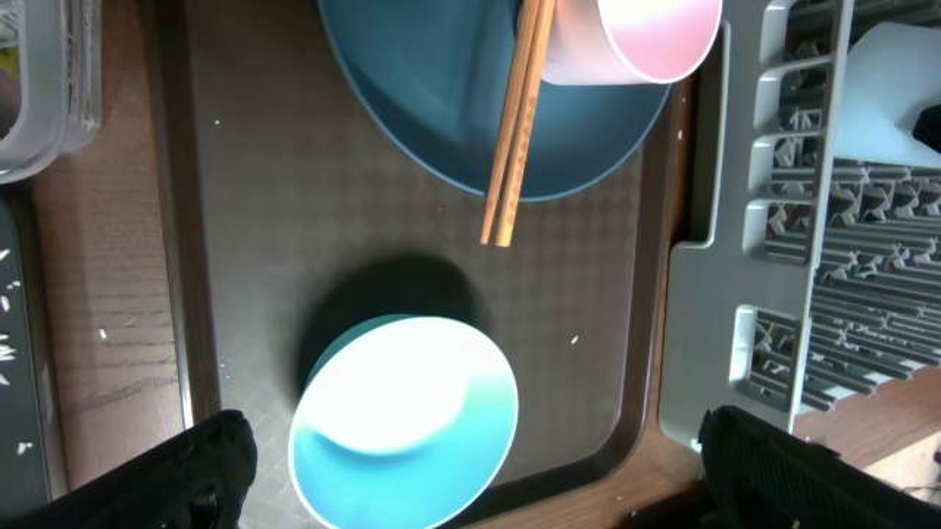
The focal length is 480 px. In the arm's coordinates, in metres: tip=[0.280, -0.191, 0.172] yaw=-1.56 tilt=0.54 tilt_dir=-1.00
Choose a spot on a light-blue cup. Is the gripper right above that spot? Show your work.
Light-blue cup: at (384, 475)
Spot straight below the gripper: (318, 274)
Error right in the picture ≈ 0.029 m
Error up in the picture ≈ -0.119 m
Picture right, in the arm's axes = (cos(yaw), sin(yaw)) = (cos(-1.56), sin(-1.56)) = (0.011, -1.000)
Picture up, in the arm's axes = (-sin(yaw), cos(yaw)) = (1.000, 0.011)
Move = error right × picture right + error up × picture up = 0.029 × (0.011, -1.000) + (-0.119) × (1.000, 0.011) = (-0.119, -0.030) m
New position = tip + move = (0.280, -0.191) + (-0.119, -0.030) = (0.161, -0.221) m
Length of the move = √((-0.119)² + (-0.030)²) = 0.123 m
Lined up (within 0.02 m)? 0.123 ≥ 0.02, so no
